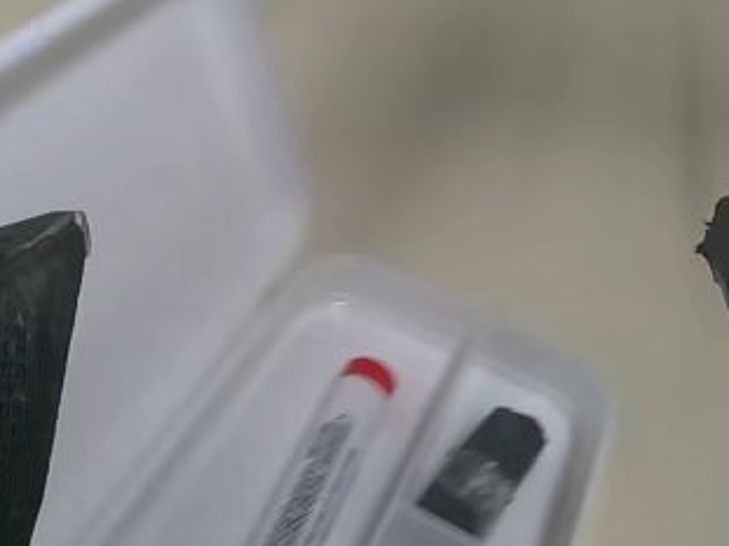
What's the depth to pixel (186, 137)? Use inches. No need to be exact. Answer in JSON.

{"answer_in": 8}

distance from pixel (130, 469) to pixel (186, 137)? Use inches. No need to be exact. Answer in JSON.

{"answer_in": 3}

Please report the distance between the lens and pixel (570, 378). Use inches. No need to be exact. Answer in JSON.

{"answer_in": 10}

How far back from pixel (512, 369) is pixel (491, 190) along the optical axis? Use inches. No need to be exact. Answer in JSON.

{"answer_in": 2}

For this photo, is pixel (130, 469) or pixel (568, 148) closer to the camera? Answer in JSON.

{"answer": "pixel (130, 469)"}

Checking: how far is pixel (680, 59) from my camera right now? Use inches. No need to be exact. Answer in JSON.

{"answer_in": 15}

